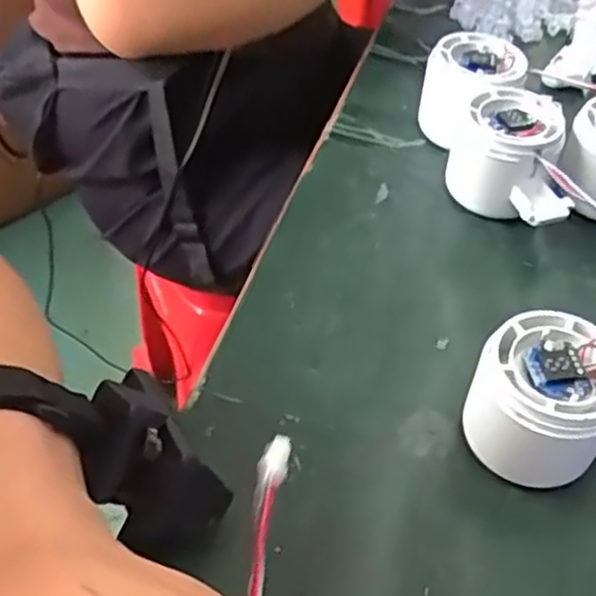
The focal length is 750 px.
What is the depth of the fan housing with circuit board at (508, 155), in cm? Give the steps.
Endpoints: (507, 86), (507, 220)
Real size: about 7.5 cm
Apparent size = 220 - 86 = 134 px
Distance = focal length * real size / apparent size = 750 * 7.5 / 134 = 42.0 cm
